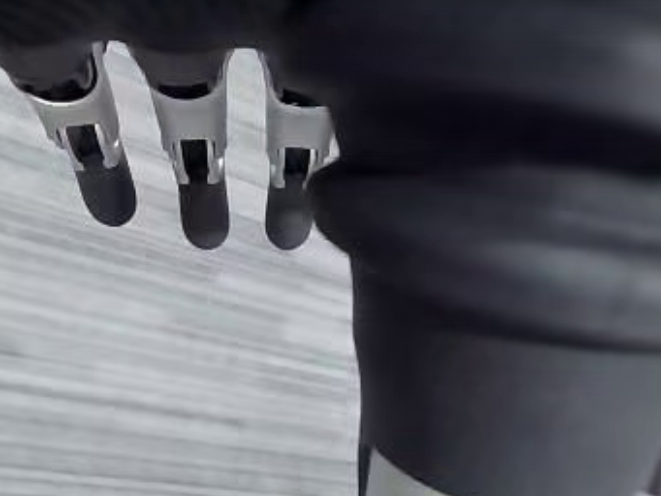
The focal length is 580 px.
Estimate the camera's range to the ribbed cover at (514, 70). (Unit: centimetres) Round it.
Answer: 6
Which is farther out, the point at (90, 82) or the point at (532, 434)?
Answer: point at (90, 82)
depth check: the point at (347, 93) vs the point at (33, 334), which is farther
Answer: point at (33, 334)
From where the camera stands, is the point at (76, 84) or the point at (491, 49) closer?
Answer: point at (491, 49)
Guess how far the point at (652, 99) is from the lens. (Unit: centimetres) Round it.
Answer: 6
